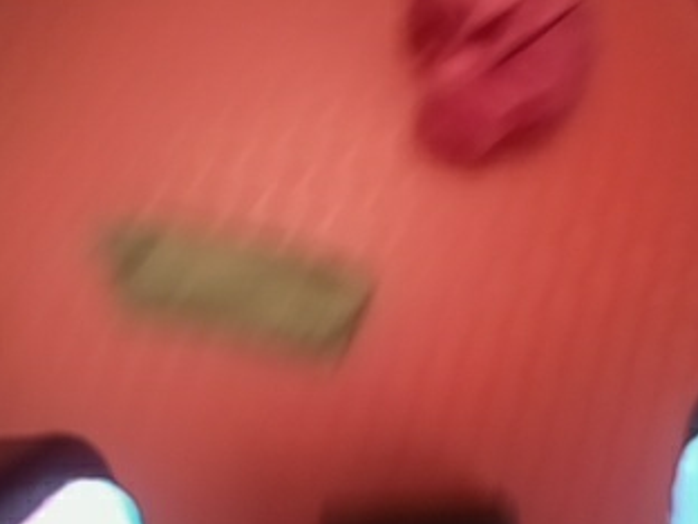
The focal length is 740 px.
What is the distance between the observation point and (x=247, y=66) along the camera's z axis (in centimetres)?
20.4

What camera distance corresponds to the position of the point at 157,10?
0.205 meters

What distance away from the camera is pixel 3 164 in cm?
20.0

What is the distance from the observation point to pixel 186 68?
204 millimetres

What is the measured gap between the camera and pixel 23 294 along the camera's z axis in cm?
19.7

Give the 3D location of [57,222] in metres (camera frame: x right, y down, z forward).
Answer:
(-0.077, -0.010, 0.199)

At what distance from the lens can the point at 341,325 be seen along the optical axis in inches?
7.67

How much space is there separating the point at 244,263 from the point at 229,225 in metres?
0.011

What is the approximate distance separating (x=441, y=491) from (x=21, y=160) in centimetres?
14.1

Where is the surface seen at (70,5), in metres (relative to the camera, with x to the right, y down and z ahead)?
(-0.078, -0.071, 0.205)

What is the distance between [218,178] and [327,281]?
4.0cm

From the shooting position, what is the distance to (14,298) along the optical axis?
0.644 feet

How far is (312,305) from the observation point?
0.195 meters

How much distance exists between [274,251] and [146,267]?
3.3cm

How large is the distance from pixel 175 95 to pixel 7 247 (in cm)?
5.9

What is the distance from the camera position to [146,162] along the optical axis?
20.1 cm

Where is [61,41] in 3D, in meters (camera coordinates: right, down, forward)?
(-0.079, -0.060, 0.204)
